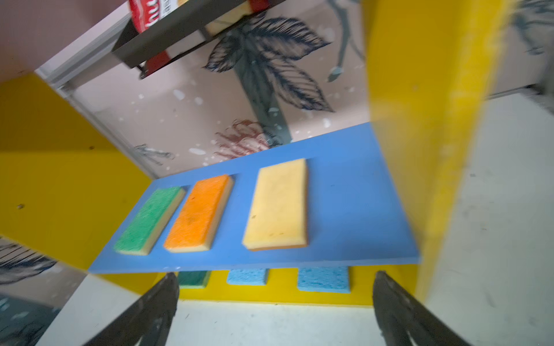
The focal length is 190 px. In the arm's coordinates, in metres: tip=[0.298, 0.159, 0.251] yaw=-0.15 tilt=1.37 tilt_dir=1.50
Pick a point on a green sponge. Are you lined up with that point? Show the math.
Green sponge: at (139, 237)
Spot straight below the gripper: (318, 335)
Error right in the picture ≈ -0.256 m
Error up in the picture ≈ 0.134 m
Picture right, in the arm's axes = (cos(yaw), sin(yaw)) = (cos(-0.15), sin(-0.15)) = (0.989, -0.149)
Picture up, in the arm's axes = (-sin(yaw), cos(yaw)) = (0.149, 0.989)
Move = error right · picture right + error up · picture up = -0.256 · (0.989, -0.149) + 0.134 · (0.149, 0.989) = (-0.233, 0.171) m
Target = tip + move = (0.298, 0.159) + (-0.233, 0.171) = (0.065, 0.330) m
Length of the move = √((-0.233)² + 0.171²) = 0.289 m
Lined up (within 0.02 m)? 0.289 ≥ 0.02, so no
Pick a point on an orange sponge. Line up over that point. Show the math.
Orange sponge: at (197, 222)
Spot straight below the gripper: (318, 335)
Error right in the picture ≈ -0.145 m
Error up in the picture ≈ 0.127 m
Picture right, in the arm's axes = (cos(yaw), sin(yaw)) = (cos(-0.15), sin(-0.15)) = (0.989, -0.149)
Picture up, in the arm's axes = (-sin(yaw), cos(yaw)) = (0.149, 0.989)
Move = error right · picture right + error up · picture up = -0.145 · (0.989, -0.149) + 0.127 · (0.149, 0.989) = (-0.124, 0.147) m
Target = tip + move = (0.298, 0.159) + (-0.124, 0.147) = (0.174, 0.306) m
Length of the move = √((-0.124)² + 0.147²) = 0.192 m
Lined up before moving (within 0.02 m)? 0.192 ≥ 0.02, so no
